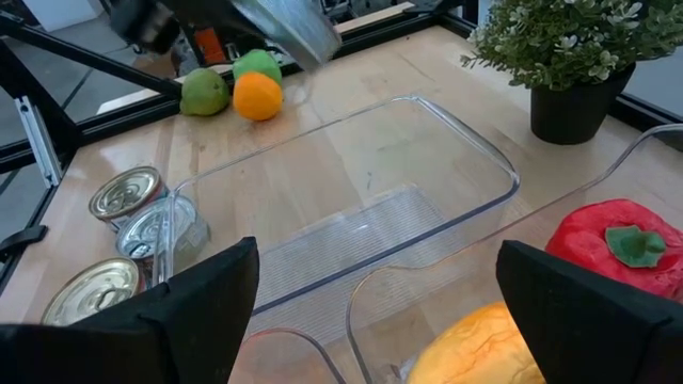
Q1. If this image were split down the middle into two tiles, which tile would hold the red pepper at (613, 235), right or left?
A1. right

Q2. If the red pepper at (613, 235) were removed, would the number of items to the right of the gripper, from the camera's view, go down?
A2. yes

